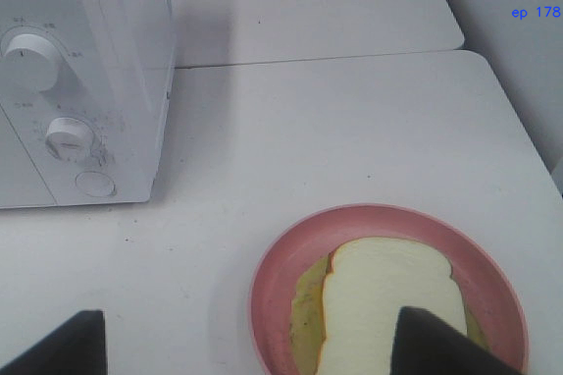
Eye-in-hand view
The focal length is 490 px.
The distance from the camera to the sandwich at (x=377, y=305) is 359 mm.
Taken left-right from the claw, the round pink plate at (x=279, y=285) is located 32 mm to the right.
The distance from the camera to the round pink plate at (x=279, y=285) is 422 mm.
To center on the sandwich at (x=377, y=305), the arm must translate right.
